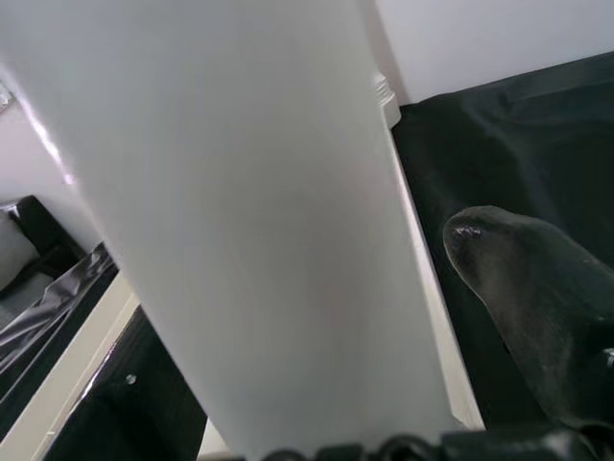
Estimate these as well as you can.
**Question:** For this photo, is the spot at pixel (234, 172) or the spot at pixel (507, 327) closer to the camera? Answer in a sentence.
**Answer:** The spot at pixel (234, 172) is the nearer one.

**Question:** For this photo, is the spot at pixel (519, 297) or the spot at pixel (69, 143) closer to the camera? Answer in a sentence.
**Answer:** The spot at pixel (69, 143) is the nearer one.

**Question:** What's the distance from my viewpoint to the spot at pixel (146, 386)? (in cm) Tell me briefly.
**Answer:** Somewhere near 6.3 centimetres.

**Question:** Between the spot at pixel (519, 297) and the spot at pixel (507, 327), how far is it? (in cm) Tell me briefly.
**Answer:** Approximately 0.8 centimetres.

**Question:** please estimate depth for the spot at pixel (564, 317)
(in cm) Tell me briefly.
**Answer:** About 6.0 centimetres from the camera.

